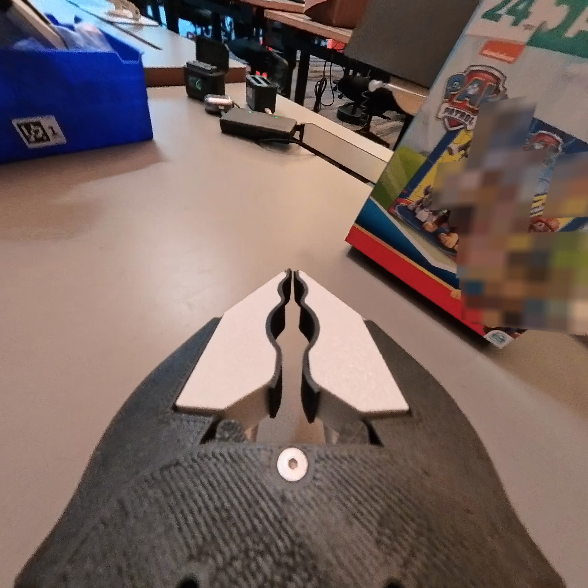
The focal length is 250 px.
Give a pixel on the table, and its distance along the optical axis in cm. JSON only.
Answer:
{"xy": [190, 222], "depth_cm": 28.3}

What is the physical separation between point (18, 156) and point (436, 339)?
51.9 cm

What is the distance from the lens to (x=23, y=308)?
19.2cm

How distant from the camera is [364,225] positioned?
0.263 metres

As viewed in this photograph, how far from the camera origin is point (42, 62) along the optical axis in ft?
0.862

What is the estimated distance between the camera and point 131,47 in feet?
1.055

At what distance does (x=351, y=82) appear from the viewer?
1.746m

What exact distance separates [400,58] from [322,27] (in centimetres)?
179.6

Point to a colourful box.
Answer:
(445, 190)

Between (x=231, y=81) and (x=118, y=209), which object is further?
(x=231, y=81)

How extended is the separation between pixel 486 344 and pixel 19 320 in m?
0.396

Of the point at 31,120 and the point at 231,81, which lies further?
the point at 231,81

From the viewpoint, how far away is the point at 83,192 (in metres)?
0.287

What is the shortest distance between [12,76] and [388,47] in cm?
39.4

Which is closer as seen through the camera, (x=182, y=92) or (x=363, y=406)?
(x=363, y=406)

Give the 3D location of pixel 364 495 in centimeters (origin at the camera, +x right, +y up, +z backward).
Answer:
(1.3, -3.7, -4.6)

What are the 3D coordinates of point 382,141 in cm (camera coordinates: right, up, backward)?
(78.9, 136.2, -221.0)

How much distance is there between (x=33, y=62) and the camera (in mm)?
259

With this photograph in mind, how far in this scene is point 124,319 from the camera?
198 mm
